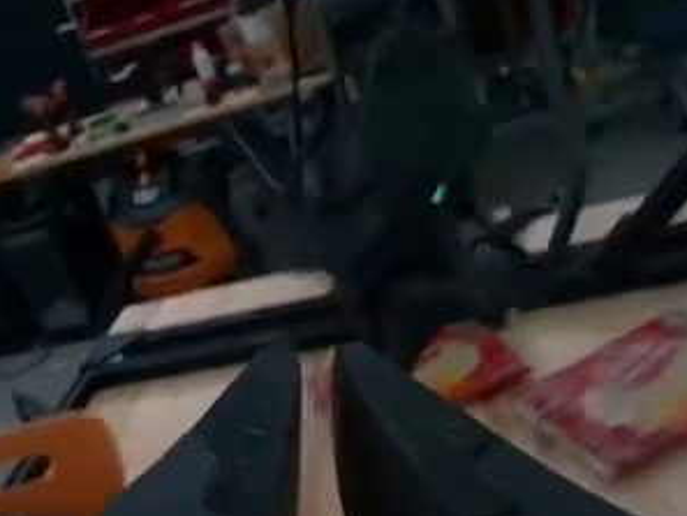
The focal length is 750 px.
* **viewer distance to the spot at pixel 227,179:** 2.89 m
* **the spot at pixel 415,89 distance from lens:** 0.41 m
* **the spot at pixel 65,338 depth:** 2.79 m
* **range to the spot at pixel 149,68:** 3.13 m
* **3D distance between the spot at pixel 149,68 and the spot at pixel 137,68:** 0.06 m
